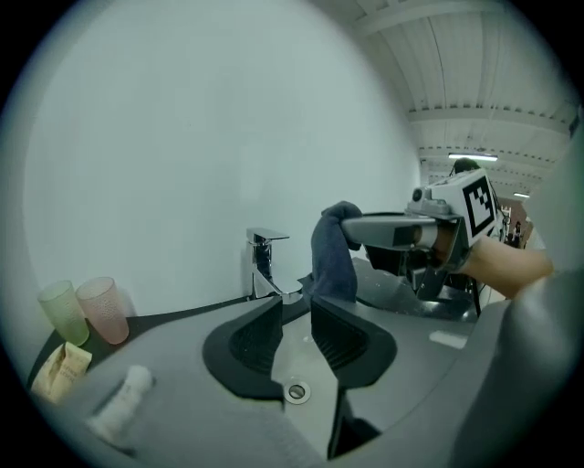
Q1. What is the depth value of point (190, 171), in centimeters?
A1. 20.5

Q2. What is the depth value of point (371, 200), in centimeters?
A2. 69.4

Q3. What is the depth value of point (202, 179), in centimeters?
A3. 22.2

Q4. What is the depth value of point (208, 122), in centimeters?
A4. 20.1

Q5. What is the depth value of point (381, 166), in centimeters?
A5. 75.7

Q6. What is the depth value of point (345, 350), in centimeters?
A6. 6.3

